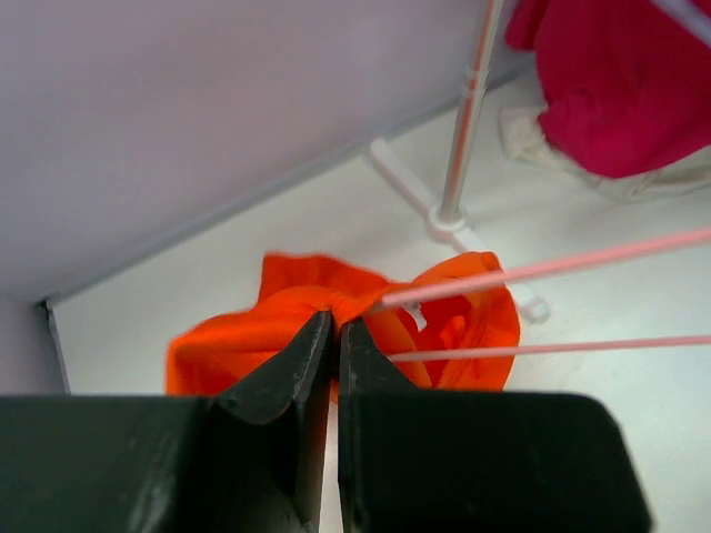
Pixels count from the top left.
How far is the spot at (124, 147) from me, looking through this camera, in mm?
About 544 millimetres
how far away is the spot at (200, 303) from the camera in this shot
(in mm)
About 641 millimetres
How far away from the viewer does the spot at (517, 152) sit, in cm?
About 67.4 centimetres
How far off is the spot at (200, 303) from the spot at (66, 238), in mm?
About 208 millimetres
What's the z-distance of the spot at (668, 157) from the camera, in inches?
About 22.6 inches
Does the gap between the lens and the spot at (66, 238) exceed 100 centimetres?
Nope
